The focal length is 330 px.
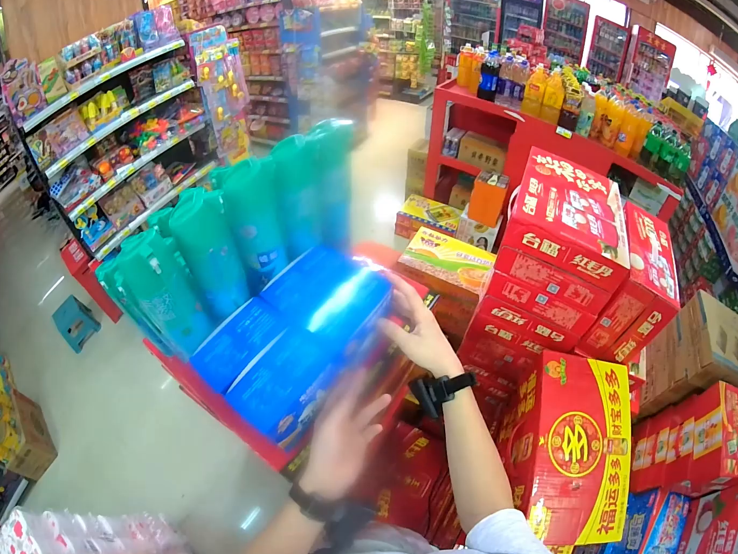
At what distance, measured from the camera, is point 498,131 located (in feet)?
6.464

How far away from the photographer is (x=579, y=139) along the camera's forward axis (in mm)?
1497

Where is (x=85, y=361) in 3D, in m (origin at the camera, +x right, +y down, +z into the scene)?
(-1.973, 0.578, 1.618)

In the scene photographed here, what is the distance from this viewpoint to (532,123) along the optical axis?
1516 millimetres

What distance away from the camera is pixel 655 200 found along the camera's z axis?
1.523 meters

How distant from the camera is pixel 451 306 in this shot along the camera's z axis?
103.5cm

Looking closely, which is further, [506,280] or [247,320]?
[506,280]

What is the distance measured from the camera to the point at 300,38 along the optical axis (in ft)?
7.053

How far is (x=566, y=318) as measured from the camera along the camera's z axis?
497 millimetres

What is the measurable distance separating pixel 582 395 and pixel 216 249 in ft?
2.000

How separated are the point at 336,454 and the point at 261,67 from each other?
3280 millimetres

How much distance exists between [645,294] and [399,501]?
1031 millimetres

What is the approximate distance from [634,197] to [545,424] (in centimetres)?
203.4

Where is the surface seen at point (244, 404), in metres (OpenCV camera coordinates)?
(-0.144, 0.148, 0.344)

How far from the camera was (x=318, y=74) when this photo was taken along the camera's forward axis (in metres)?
2.318

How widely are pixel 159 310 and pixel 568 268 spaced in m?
0.561

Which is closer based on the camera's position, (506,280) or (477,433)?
(477,433)

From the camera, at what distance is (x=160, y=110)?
149.7 centimetres

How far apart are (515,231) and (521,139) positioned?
1.490m

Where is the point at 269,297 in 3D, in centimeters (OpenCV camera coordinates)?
(-13.8, 2.8, 44.5)
